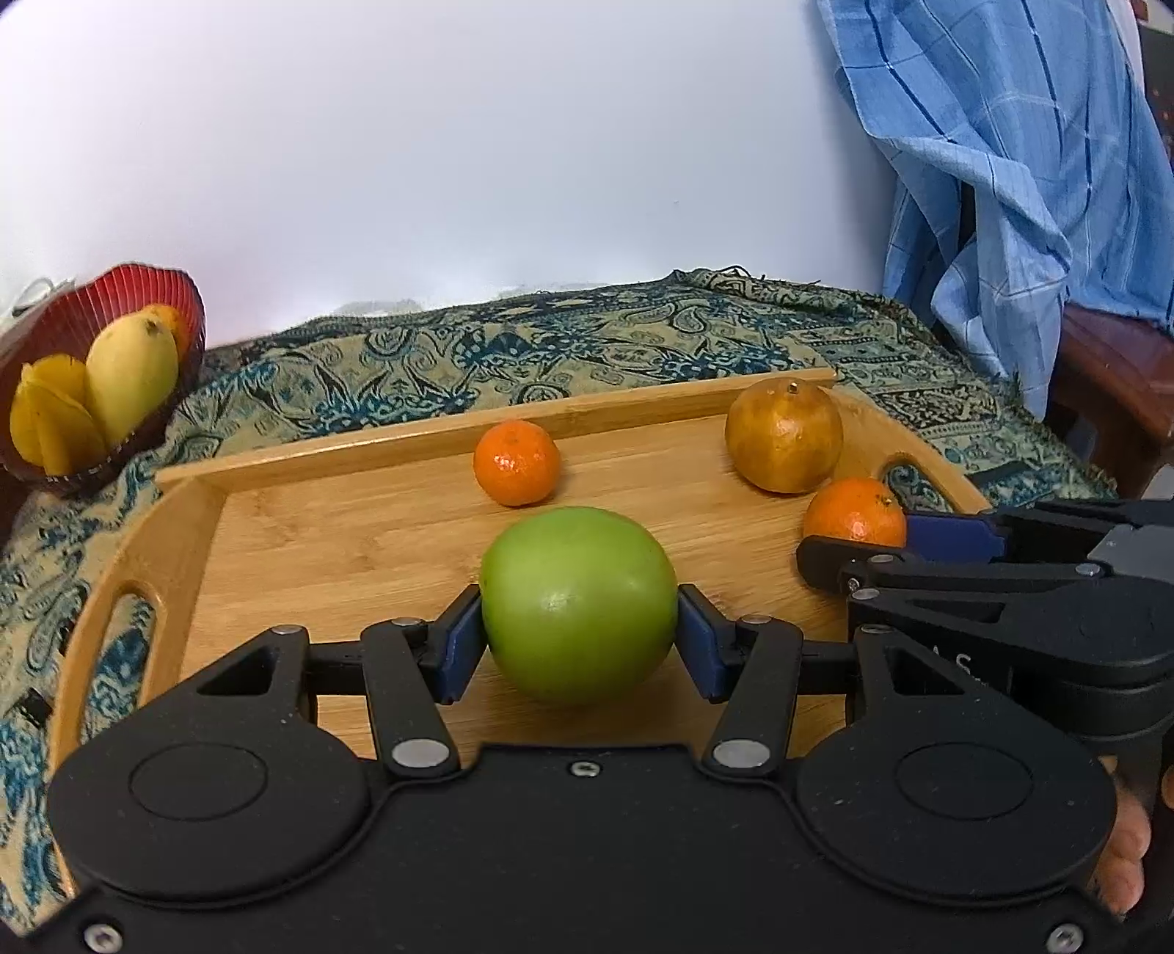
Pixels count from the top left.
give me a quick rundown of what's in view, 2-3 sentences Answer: A black gripper with blue pads is holding a round green fruit, with several orange fruits behind it and a second gripper reaching in from the right. A red bowl with yellow fruit is off to the left. Blue checked fabric hangs at the upper right in front of a plain pale wall.
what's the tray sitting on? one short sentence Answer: It's sitting on a green, blue and tan paisley cloth.
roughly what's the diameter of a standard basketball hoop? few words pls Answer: About 46 cm (18 inches)
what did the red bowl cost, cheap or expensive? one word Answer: Unknown
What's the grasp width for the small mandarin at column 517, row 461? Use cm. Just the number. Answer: 3.7
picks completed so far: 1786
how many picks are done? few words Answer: 1786 picks
